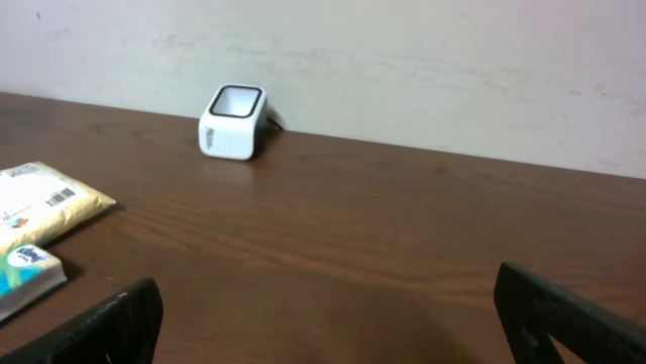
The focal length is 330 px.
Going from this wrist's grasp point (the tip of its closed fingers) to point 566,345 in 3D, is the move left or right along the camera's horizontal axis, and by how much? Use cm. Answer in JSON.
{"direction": "right", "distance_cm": 5.1}

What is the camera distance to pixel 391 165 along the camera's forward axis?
0.533 metres

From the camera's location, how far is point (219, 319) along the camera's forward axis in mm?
275

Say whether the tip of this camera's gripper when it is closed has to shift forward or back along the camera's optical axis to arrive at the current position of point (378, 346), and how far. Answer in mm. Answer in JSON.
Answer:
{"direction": "forward", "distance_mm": 167}

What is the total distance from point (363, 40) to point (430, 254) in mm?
354

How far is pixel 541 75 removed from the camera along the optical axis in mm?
500

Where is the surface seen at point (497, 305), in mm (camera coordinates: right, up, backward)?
(49, -34, -89)

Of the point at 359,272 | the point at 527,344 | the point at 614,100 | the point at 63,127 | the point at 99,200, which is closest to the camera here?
the point at 527,344

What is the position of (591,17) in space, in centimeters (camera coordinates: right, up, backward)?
(38.0, 22.7, -45.4)

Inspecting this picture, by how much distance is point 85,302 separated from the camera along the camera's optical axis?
279 mm

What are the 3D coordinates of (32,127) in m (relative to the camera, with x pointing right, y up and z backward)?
(-0.508, 0.093, -0.574)

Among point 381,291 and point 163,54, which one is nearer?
point 381,291

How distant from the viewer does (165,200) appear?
41.3 cm

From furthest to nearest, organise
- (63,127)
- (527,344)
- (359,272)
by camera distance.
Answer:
1. (63,127)
2. (359,272)
3. (527,344)

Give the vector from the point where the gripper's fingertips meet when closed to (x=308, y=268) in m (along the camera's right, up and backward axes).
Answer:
(-0.012, -0.053, -0.236)

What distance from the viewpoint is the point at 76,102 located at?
69.4 cm

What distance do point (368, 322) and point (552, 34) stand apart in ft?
1.595

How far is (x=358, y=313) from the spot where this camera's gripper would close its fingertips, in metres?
0.212

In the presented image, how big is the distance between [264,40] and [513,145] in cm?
46.2

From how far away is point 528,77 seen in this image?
1.657 feet

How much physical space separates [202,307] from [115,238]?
0.144m

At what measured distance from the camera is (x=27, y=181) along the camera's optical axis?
1.150 feet

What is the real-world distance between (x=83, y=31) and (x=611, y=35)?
88.1cm

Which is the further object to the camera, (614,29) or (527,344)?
(614,29)

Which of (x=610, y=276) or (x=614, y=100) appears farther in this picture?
(x=614, y=100)

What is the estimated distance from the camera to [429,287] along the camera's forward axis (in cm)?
31.7

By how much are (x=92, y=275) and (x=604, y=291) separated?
500 millimetres
